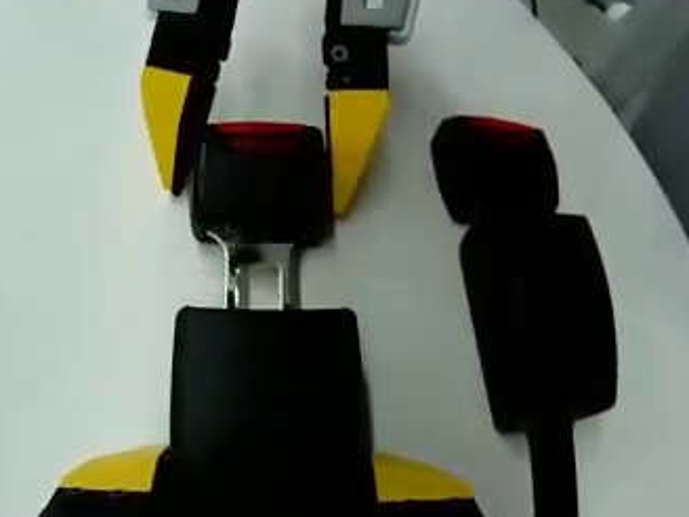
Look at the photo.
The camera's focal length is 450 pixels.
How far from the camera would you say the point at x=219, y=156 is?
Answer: 150 millimeters
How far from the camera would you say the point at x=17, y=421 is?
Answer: 114 millimeters
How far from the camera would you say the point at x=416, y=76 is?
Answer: 239 millimeters
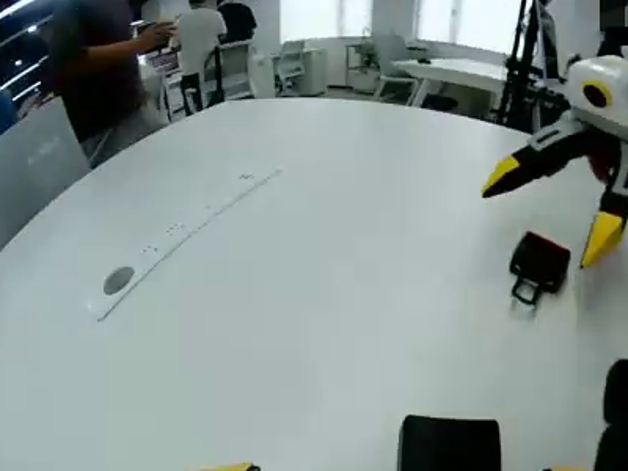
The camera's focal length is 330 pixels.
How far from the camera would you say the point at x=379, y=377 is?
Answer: 189 millimeters
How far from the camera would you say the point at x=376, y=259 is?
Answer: 280 millimeters
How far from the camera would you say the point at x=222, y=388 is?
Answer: 198 millimeters
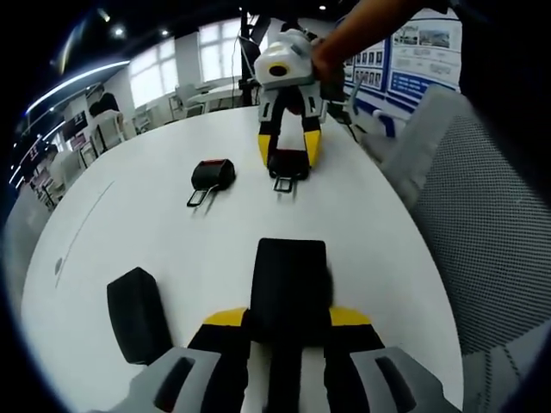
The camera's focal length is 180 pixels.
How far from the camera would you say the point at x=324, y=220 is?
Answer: 182 millimeters
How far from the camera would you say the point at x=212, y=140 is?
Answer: 348 millimeters
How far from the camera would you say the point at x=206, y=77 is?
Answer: 2724 millimeters
